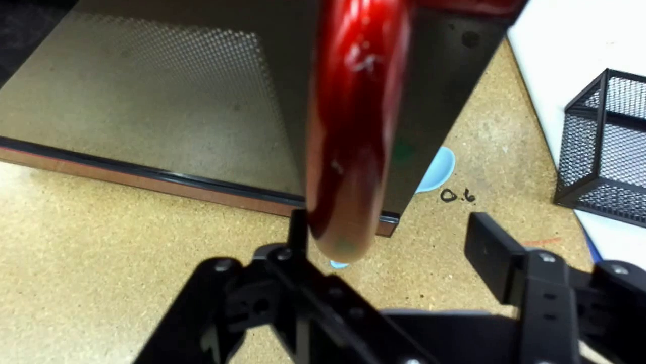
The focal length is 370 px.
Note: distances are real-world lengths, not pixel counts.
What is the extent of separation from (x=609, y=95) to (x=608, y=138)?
41 millimetres

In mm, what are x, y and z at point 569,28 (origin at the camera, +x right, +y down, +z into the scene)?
(239, -150, 360)

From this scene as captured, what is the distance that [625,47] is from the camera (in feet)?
1.15

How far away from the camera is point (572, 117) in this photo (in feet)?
1.06

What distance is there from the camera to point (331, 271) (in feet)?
0.98

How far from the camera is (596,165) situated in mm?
266

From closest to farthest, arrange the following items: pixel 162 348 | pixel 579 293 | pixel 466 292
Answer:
pixel 162 348 → pixel 579 293 → pixel 466 292

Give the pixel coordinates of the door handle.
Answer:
[356,126]

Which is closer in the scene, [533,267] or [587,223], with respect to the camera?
[533,267]

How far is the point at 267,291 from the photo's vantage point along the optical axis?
114 millimetres

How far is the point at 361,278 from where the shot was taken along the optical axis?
297 mm

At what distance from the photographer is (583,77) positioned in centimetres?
34.2

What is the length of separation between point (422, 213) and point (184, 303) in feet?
0.81

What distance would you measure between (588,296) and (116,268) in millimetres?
326

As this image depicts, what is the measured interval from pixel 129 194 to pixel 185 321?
284 mm

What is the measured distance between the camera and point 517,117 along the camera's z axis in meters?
0.34

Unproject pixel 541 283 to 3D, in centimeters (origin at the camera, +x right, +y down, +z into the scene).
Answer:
(5.8, 2.7, 9.9)

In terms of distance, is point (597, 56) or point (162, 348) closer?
point (162, 348)
